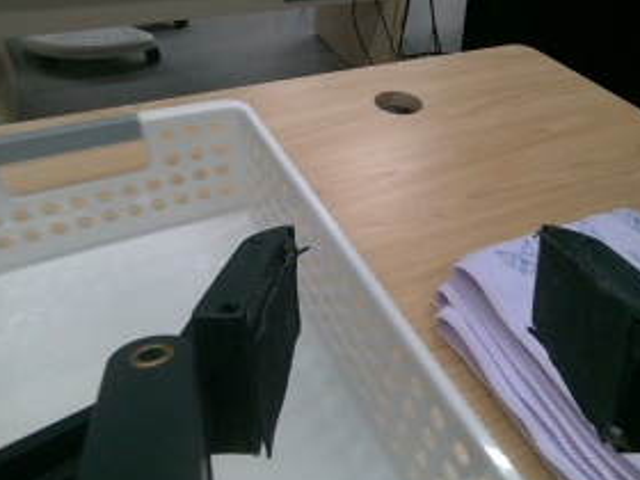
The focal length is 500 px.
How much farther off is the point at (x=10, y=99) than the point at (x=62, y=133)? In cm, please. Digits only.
119.6
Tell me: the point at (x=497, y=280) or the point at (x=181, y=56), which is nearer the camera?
point at (x=497, y=280)
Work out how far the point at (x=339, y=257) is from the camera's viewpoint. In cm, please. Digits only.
23.2
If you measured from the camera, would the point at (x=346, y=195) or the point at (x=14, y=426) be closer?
point at (x=14, y=426)
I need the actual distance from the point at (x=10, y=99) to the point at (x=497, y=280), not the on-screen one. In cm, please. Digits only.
161.2
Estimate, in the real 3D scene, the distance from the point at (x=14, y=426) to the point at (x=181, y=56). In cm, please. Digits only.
184.0
